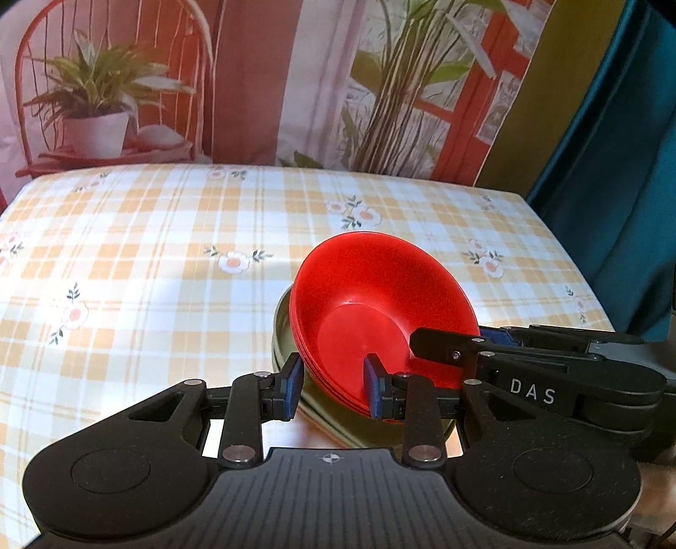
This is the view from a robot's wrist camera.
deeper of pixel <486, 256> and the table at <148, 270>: Pixel <486, 256>.
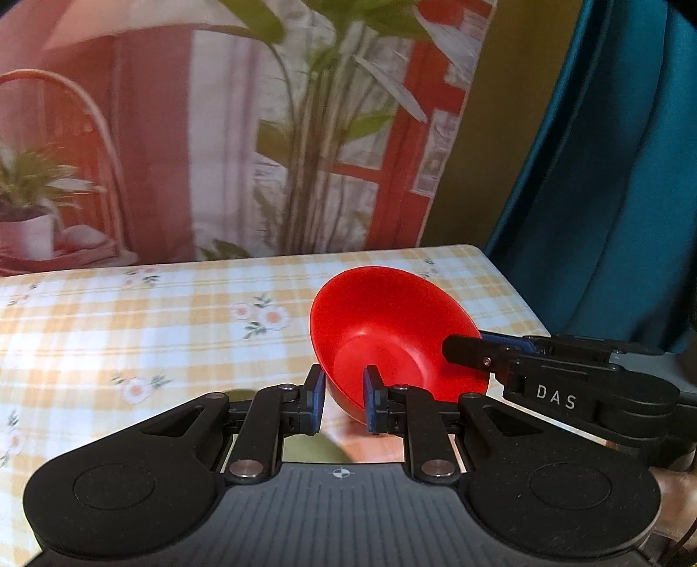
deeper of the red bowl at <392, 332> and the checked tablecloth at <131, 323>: The checked tablecloth.
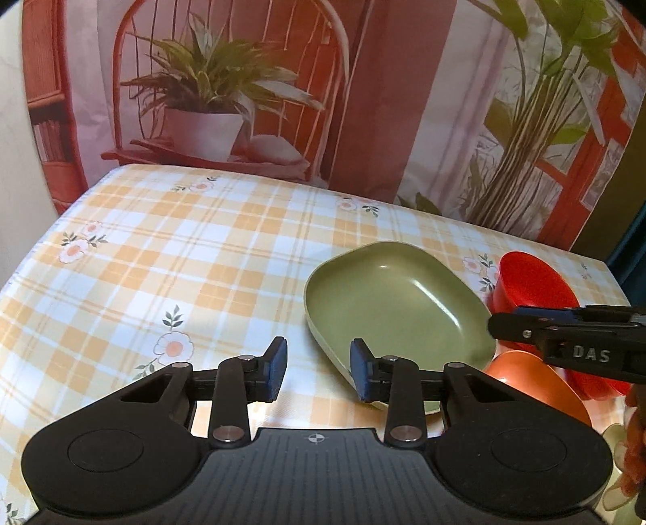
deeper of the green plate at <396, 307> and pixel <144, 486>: The green plate at <396, 307>.
